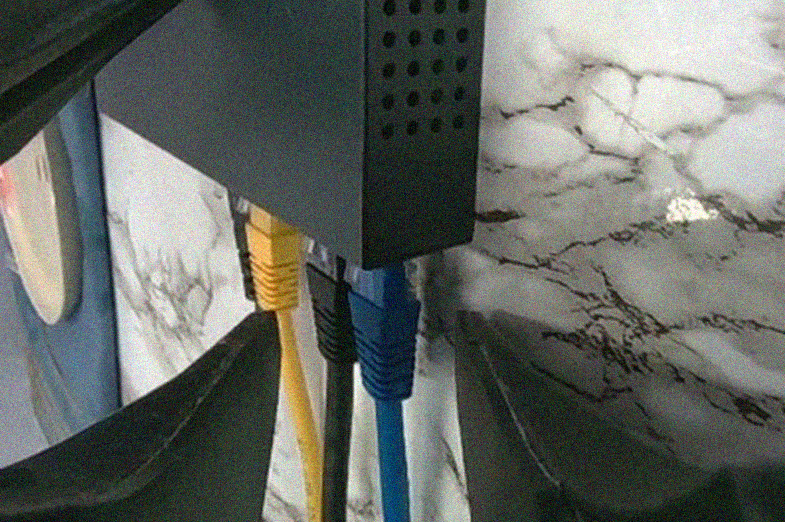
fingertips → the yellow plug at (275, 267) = 5 centimetres.
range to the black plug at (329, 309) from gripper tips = 2 centimetres.
